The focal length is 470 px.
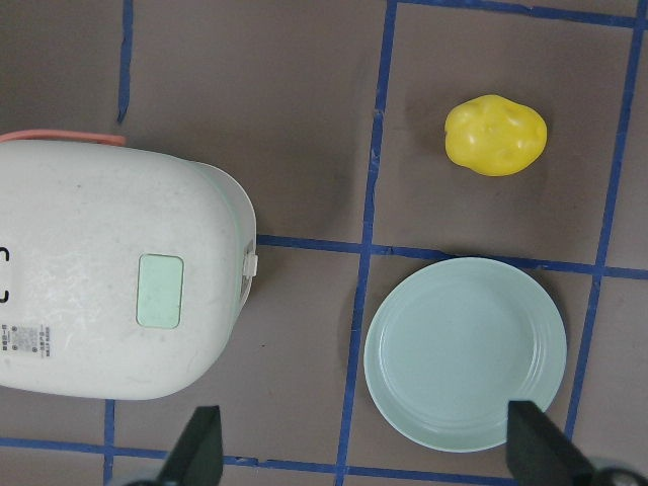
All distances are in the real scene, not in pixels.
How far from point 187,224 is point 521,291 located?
0.331 m

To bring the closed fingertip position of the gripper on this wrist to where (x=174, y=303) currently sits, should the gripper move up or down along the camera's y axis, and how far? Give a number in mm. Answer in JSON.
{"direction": "up", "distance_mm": 22}

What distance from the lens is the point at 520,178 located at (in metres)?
0.459

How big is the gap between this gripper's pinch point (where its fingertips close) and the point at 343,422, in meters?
0.357

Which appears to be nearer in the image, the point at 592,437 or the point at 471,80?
the point at 471,80

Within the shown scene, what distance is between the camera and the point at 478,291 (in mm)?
465

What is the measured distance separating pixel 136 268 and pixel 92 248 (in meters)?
0.027

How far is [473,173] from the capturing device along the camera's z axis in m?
0.457

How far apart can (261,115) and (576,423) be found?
45.6cm

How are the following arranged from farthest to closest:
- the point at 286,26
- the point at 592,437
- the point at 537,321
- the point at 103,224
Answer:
1. the point at 592,437
2. the point at 537,321
3. the point at 286,26
4. the point at 103,224

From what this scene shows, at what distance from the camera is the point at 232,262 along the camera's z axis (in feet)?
0.976

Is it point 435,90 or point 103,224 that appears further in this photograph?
point 435,90

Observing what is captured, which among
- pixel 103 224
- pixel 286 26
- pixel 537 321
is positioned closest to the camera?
pixel 103 224

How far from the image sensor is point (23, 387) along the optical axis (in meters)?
0.294

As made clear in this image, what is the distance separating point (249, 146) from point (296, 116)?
53 mm

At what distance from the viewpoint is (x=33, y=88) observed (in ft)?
1.446

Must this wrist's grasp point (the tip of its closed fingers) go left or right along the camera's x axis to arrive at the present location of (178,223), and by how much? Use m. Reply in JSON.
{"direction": "left", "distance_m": 0.100}

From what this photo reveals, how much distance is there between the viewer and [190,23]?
0.435 meters

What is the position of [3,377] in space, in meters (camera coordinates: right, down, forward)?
(-0.202, 0.085, 0.288)

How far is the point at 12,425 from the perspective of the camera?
48.6 centimetres

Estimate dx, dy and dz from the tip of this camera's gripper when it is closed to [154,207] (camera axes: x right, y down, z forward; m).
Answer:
(-0.114, -0.079, 0.115)

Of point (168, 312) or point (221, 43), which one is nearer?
point (168, 312)

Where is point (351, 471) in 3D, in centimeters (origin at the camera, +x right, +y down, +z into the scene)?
(2.3, 24.7, 49.9)

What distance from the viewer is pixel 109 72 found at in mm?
440

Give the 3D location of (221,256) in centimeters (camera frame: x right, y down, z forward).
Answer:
(-6.7, 1.0, 28.8)

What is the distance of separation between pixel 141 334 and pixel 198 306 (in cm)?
3.8

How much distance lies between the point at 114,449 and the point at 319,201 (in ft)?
1.110
